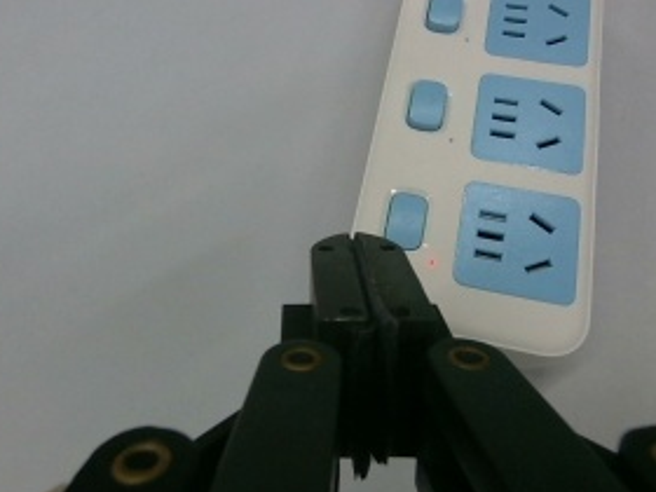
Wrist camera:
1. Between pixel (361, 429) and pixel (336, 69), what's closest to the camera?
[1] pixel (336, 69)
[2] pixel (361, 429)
[2] pixel (361, 429)
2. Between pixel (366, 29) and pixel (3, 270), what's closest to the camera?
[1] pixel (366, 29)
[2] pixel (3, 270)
[2] pixel (3, 270)
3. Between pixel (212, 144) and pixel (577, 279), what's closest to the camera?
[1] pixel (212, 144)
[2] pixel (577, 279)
[2] pixel (577, 279)
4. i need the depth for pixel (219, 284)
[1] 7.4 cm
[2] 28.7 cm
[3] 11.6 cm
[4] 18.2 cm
[4] 18.2 cm
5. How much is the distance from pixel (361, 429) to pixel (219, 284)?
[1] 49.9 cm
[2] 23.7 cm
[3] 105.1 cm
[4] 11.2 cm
[4] 11.2 cm
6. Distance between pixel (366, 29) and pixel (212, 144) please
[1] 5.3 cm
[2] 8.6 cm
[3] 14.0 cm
[2] 8.6 cm
